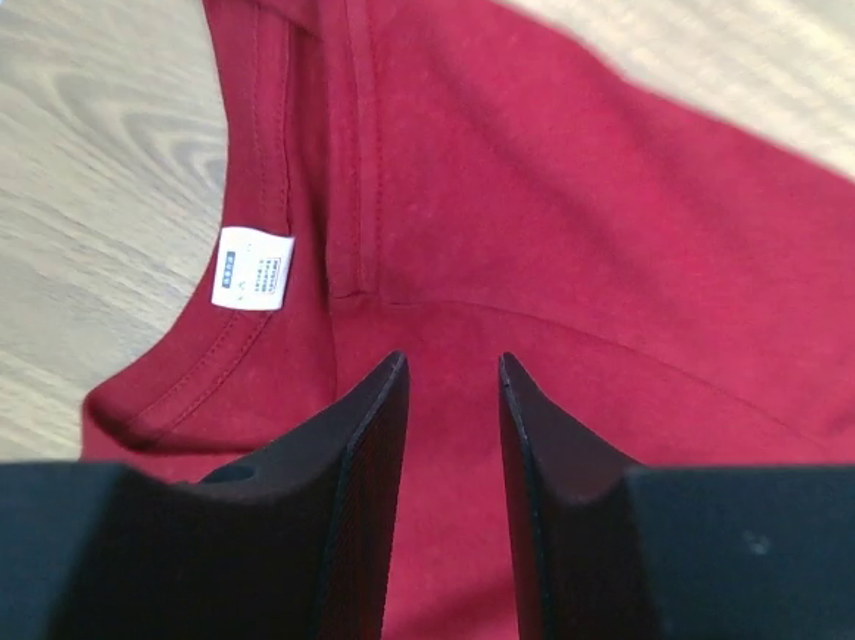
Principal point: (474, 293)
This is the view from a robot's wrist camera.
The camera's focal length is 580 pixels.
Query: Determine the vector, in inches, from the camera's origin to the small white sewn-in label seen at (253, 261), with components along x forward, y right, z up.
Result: [7.3, -2.8, 0.4]
